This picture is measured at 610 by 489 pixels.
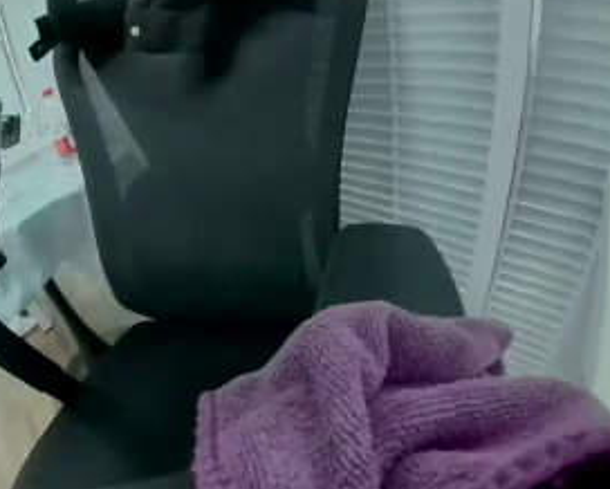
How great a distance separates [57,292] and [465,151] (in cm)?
129.1

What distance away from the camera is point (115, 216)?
517 mm

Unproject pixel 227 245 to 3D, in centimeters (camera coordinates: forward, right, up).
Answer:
(51.7, -11.9, -0.1)

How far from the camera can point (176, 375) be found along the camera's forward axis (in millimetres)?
499

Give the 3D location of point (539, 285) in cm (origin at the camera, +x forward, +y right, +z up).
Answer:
(43.4, 35.0, -5.7)

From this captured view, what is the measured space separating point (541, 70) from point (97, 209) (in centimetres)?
65.4

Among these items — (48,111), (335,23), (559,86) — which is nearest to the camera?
(559,86)

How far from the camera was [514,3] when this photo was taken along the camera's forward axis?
1.025 ft

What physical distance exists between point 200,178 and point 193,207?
0.149ft

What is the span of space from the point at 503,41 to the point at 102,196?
60.8 centimetres

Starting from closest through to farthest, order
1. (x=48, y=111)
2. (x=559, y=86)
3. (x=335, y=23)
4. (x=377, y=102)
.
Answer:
1. (x=559, y=86)
2. (x=335, y=23)
3. (x=377, y=102)
4. (x=48, y=111)

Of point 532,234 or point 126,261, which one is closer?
point 532,234

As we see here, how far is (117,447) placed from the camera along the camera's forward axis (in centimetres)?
39.5

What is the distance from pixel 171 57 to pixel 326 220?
31.9 centimetres

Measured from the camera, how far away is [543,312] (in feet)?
1.447

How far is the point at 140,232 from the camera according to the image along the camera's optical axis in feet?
1.711

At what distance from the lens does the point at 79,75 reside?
0.449m

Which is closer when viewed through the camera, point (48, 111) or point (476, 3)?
point (476, 3)

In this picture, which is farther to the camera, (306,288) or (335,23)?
(306,288)

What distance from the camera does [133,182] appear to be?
49.9 centimetres

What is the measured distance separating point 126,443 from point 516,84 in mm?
698

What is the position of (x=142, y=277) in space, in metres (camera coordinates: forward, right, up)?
(0.550, -0.276, -0.051)

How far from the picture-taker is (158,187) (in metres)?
0.498
